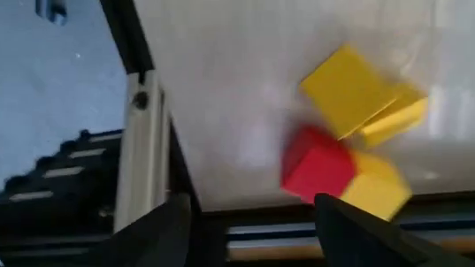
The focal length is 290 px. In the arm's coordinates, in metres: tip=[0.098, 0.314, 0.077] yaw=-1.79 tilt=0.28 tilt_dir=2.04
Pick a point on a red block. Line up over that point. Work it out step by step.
Red block: pixel (317, 167)
Going straight down, the gripper lands at: (274, 121)
Error right in the image ≈ 0.027 m
Error up in the image ≈ -0.015 m
Image right, in the arm's axes = (cos(yaw), sin(yaw)) = (cos(-1.79), sin(-1.79)) = (-0.217, -0.976)
Image up, in the arm's axes = (-sin(yaw), cos(yaw)) = (0.976, -0.217)
Move = error right * image right + error up * image up = 0.027 * (-0.217, -0.976) + (-0.015) * (0.976, -0.217) = (-0.020, -0.023) m
Target = tip + move = (0.098, 0.314) + (-0.020, -0.023) = (0.078, 0.291) m
Length of the move = sqrt((-0.020)^2 + (-0.023)^2) = 0.030 m
Lined up before moving (within 0.02 m)? 0.030 >= 0.02, so no
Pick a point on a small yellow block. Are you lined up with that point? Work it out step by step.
Small yellow block: pixel (378, 191)
Going straight down, the gripper lands at: (274, 121)
Error right in the image ≈ 0.062 m
Error up in the image ≈ -0.027 m
Image right, in the arm's axes = (cos(yaw), sin(yaw)) = (cos(-1.79), sin(-1.79)) = (-0.217, -0.976)
Image up, in the arm's axes = (-sin(yaw), cos(yaw)) = (0.976, -0.217)
Move = error right * image right + error up * image up = 0.062 * (-0.217, -0.976) + (-0.027) * (0.976, -0.217) = (-0.040, -0.055) m
Target = tip + move = (0.098, 0.314) + (-0.040, -0.055) = (0.058, 0.259) m
Length of the move = sqrt((-0.040)^2 + (-0.055)^2) = 0.068 m
Lined up (within 0.02 m)? 0.068 >= 0.02, so no
